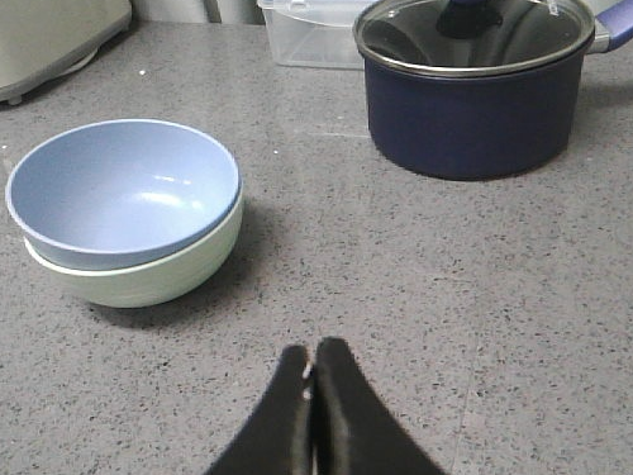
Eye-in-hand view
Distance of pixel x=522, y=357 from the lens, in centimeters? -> About 33.5 cm.
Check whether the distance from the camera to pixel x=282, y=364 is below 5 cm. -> nope
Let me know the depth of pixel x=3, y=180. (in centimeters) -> 53.3 cm, roughly.
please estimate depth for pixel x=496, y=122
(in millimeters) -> 423 mm.
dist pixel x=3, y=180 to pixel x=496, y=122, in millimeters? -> Somewhere around 406 mm.
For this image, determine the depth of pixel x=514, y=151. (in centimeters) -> 44.2 cm.
